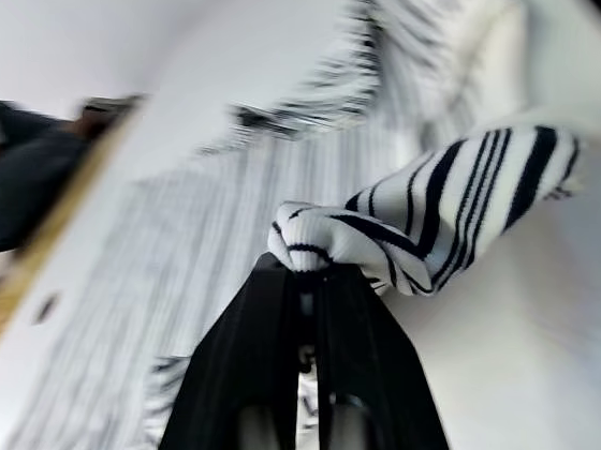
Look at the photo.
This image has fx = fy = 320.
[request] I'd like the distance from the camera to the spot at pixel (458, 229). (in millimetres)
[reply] 98 millimetres
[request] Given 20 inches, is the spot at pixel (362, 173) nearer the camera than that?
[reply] Yes
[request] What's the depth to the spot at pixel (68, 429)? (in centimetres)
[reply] 23.8 centimetres
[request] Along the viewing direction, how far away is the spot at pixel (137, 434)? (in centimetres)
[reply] 19.1 centimetres
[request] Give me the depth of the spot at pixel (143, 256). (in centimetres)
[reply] 32.0 centimetres
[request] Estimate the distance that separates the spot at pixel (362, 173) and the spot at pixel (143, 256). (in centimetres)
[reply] 23.1 centimetres
